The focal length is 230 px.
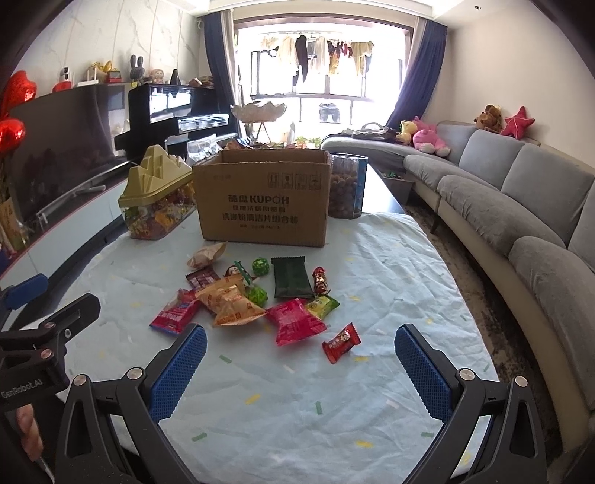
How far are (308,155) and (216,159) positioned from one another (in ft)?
0.625

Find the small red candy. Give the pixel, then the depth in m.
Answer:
[341, 341], 0.224 m

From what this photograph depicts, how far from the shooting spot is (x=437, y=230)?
4.411 feet

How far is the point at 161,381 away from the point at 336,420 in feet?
0.546

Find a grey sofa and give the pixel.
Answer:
(520, 209)

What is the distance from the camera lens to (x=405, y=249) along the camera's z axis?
1.334 feet

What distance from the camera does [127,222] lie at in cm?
40.4

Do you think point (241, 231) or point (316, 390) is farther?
point (241, 231)

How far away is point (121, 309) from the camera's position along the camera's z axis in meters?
0.254

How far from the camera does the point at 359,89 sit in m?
3.193

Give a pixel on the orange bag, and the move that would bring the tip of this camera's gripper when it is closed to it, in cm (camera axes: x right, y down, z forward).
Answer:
[232,305], offset (-7.4, 1.6, 10.7)

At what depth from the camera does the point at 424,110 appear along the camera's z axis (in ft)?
6.901

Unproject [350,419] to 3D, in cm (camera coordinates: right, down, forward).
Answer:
(4.5, 14.6, 16.5)

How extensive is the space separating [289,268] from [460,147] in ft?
7.383

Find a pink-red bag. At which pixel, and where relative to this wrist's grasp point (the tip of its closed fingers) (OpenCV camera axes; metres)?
(297, 325), offset (-0.004, 0.035, 0.101)

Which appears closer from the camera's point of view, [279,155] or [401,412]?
[401,412]

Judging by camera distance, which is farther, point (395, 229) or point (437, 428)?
point (395, 229)

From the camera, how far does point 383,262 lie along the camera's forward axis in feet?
1.211

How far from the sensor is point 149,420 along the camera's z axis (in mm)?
41

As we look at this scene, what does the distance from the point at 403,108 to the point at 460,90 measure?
0.817 meters

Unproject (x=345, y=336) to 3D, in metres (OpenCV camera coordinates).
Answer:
(0.046, 0.083, 0.226)
